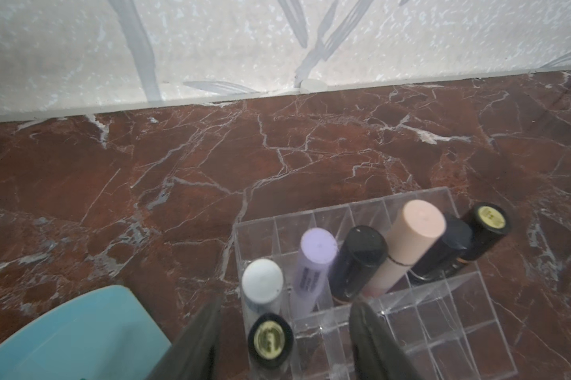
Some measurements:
Query: Which way should the wrist camera pan, left or right, to push the teal dustpan @ <97, 340> out of the image soonest?
Result: right
Query: Would the teal dustpan @ <97, 340> be in the half of this photo touching the neighbouring image if the neighbour went on the right?
Result: no
